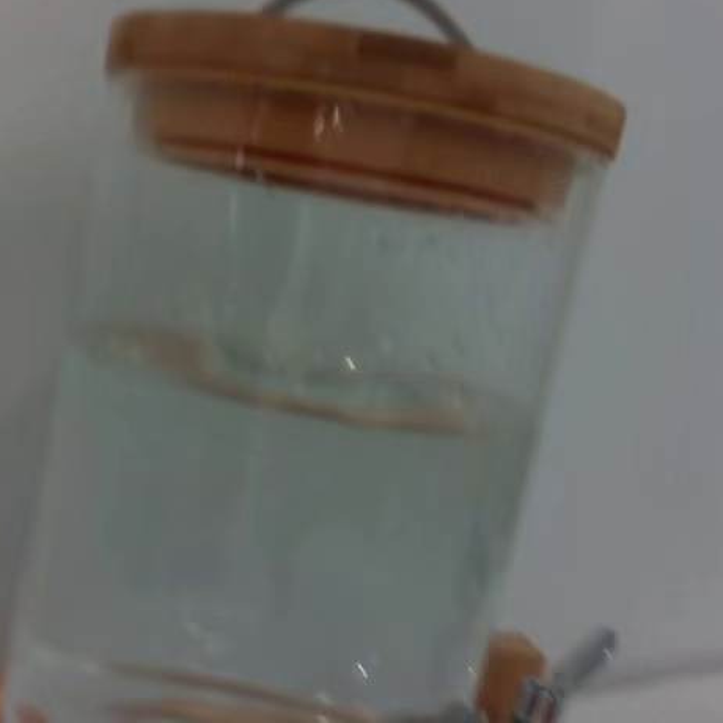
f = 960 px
For the wooden lid located at (379, 117), the width is 37 millimeters.
End to end, the wooden lid located at (379, 117) spans about 125 millimeters.
In camera coordinates, the wooden lid located at (379, 117) has a depth of 224 millimeters.
